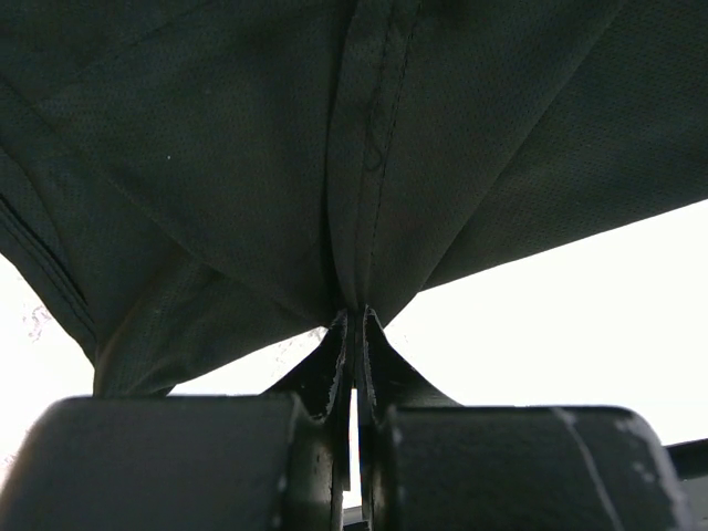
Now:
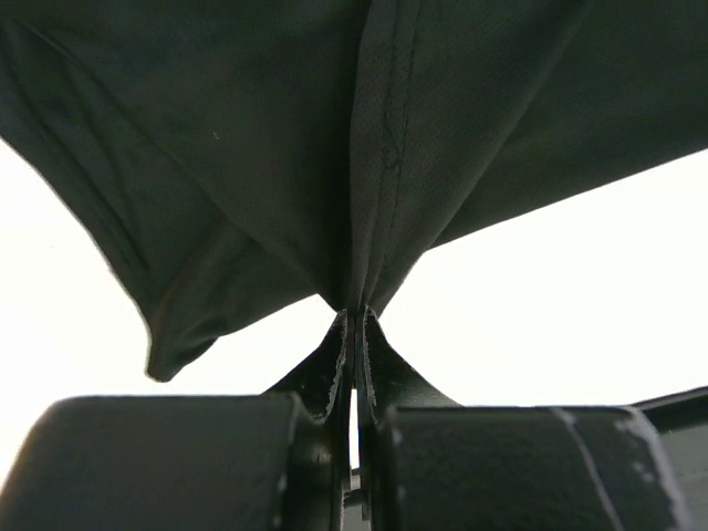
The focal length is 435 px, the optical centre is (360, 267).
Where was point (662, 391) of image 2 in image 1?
[674, 435]
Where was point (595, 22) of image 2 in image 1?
[631, 26]
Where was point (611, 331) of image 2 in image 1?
[623, 375]
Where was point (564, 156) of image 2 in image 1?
[583, 186]
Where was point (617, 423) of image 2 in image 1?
on the gripper
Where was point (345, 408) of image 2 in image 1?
on the gripper
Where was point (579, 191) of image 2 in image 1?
[597, 227]
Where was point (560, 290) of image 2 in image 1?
[568, 332]
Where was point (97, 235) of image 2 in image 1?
[27, 268]
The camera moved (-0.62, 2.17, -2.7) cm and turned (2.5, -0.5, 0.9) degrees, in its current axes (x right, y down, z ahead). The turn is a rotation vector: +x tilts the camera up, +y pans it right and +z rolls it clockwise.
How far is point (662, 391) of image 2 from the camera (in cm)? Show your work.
Same point in image 1: (674, 435)
Lens distortion: small
Without the rotation = (674, 435) rotated by (-2.5, 0.5, -0.9) degrees = (688, 453)
Parallax in y = 453 - 391 = 62 px
Pixels from centre = 453 - 267 = 186 px
Depth = (focal length * move down - pixels from centre * move ahead) / parallax = (435 * 2.17 - 186 * (-2.7)) / 62 = (943.95 - (-502.2)) / 62 = 1446.15 / 62 = 23.3 cm
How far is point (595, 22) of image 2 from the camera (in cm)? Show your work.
Same point in image 1: (631, 26)
Lens distortion: small
Without the rotation = (631, 26) rotated by (-2.5, 0.5, -0.9) degrees = (626, 45)
Parallax in x = 626 - 595 = 31 px
Pixels from centre = 626 - 360 = 266 px
Depth = (focal length * move right - pixels from centre * move ahead) / parallax = (435 * (-0.62) - 266 * (-2.7)) / 31 = (-269.7 - (-718.2)) / 31 = 448.5 / 31 = 14.5 cm
